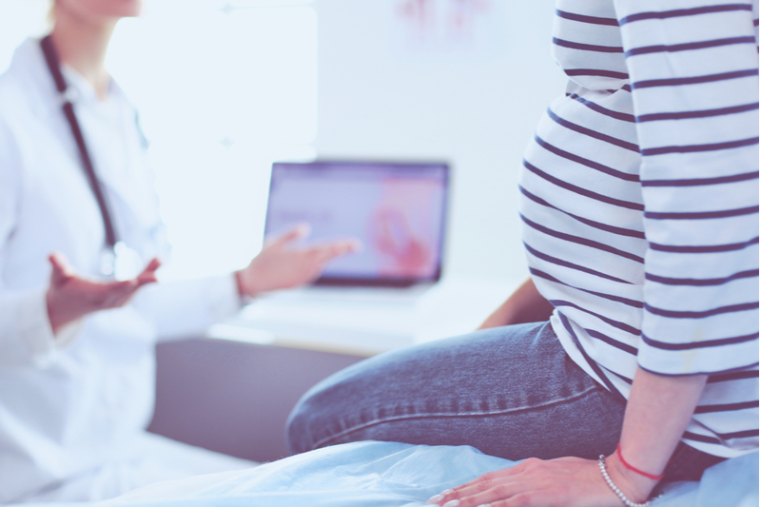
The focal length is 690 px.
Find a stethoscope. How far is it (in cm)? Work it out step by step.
Location: (114, 246)
Edge pixels: (46, 37), (126, 279)
Size in pixels = √((126 - 46)² + (279 - 37)²) = 255 px
Real size ≈ 39.9 cm
Distance from the camera = focal length × real size / size in pixels = 690 × 39.9 / 255 = 108.0 cm
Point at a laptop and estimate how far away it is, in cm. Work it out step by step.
Location: (368, 219)
Edge pixels: (269, 188), (442, 247)
Size in pixels = √((442 - 269)² + (247 - 188)²) = 183 px
Real size ≈ 37.1 cm
Distance from the camera = focal length × real size / size in pixels = 690 × 37.1 / 183 = 139.9 cm
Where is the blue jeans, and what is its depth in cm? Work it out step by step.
Location: (477, 402)
Edge pixels: (305, 395), (720, 459)
Size in pixels = √((720 - 305)² + (459 - 395)²) = 420 px
Real size ≈ 43.7 cm
Distance from the camera = focal length × real size / size in pixels = 690 × 43.7 / 420 = 71.8 cm
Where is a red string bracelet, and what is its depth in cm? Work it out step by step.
Location: (635, 469)
Edge pixels: (615, 452), (659, 479)
Size in pixels = √((659 - 615)² + (479 - 452)²) = 52 px
Real size ≈ 4.7 cm
Distance from the camera = focal length × real size / size in pixels = 690 × 4.7 / 52 = 62.4 cm
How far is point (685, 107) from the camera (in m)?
0.576
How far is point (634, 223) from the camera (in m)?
0.637
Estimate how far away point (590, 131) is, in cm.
64.5
